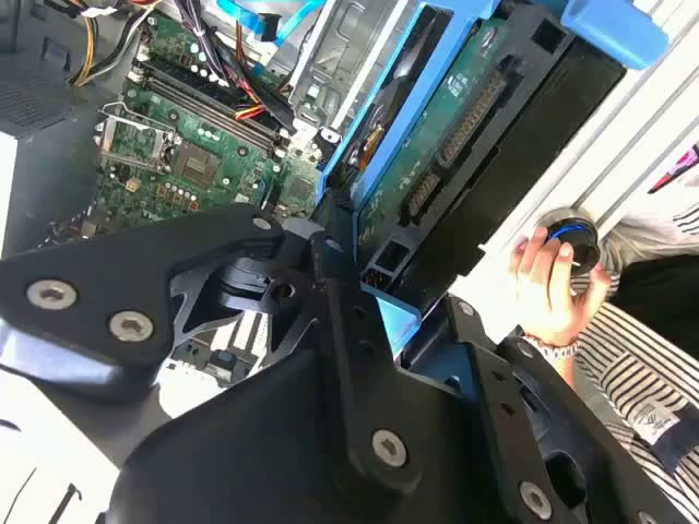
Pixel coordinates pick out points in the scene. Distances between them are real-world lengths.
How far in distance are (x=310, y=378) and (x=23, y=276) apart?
47mm

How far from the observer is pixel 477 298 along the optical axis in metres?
0.562

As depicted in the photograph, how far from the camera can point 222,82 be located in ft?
1.302

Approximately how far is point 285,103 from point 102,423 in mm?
337

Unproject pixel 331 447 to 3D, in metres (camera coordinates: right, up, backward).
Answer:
(-0.002, -0.028, -0.065)

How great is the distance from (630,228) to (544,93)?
778mm

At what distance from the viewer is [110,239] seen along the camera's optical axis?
0.079m

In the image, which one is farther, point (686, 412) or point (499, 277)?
point (686, 412)

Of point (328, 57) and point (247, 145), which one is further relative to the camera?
point (247, 145)

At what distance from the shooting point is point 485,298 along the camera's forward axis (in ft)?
1.846

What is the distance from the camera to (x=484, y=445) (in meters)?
0.074

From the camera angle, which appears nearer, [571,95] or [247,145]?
[571,95]

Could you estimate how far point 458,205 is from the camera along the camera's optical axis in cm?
10.8

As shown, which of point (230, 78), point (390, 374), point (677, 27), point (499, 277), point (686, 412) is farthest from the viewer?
point (686, 412)

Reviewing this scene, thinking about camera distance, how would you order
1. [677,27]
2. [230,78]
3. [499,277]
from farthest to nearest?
[499,277] > [677,27] > [230,78]

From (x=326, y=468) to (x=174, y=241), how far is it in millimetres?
53

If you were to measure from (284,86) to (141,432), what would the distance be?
0.354 metres

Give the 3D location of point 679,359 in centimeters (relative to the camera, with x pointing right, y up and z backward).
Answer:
(51.9, -15.6, -66.9)

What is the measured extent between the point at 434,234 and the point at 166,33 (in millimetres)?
397

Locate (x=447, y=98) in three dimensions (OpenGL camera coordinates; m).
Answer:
(0.025, 0.040, -0.108)

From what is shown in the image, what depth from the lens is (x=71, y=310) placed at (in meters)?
0.063

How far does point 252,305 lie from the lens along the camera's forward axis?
109 mm

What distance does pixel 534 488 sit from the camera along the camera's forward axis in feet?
0.222
